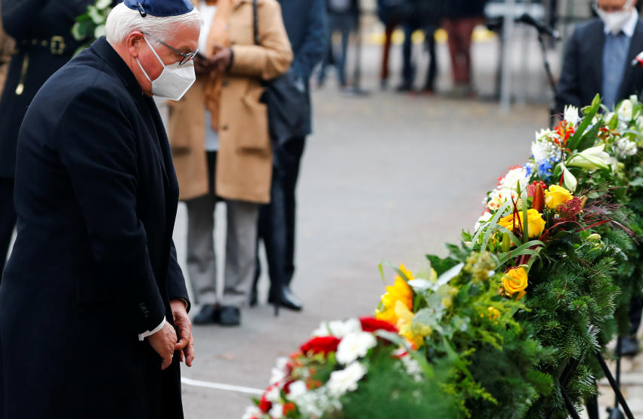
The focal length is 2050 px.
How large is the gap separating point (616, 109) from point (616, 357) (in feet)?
3.71

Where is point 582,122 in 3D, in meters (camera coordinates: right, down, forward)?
(1.00, -0.33, 7.83)

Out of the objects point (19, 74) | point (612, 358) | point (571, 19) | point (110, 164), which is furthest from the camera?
point (571, 19)

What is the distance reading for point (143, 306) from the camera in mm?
5601

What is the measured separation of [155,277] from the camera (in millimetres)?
6011

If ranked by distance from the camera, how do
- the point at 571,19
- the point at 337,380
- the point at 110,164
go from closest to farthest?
the point at 337,380, the point at 110,164, the point at 571,19

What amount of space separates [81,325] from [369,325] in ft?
4.77

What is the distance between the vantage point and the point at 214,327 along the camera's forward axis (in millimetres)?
11919

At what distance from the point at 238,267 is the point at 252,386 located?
1.99m

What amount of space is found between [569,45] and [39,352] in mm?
7047

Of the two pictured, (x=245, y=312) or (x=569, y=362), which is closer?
(x=569, y=362)

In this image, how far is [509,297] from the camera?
5.54 m

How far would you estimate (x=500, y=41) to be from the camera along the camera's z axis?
32198mm

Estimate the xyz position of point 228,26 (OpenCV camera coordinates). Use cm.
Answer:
(-52, -102, 1142)

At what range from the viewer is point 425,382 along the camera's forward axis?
4125mm

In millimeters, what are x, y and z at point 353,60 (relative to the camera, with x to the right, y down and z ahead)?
(706, -3314, 45706)

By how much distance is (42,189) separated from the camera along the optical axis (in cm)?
544

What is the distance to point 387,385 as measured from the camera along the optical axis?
3.96m

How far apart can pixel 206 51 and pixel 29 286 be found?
5.79 metres

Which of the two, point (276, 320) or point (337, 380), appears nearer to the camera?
point (337, 380)

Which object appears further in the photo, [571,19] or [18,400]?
[571,19]

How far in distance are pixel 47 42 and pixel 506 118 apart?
1864 centimetres

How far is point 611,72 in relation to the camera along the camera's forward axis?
11888mm
